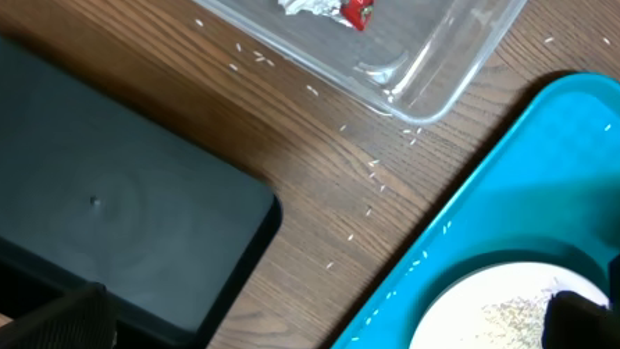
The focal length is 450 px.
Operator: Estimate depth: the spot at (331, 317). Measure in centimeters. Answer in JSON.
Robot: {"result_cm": 39.6}
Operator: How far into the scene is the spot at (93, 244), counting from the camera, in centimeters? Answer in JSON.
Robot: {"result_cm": 38.0}
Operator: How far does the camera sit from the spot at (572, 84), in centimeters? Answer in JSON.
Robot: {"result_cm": 33.5}
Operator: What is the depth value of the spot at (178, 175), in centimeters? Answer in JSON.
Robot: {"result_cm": 36.5}
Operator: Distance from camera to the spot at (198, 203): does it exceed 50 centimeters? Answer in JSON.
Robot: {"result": false}
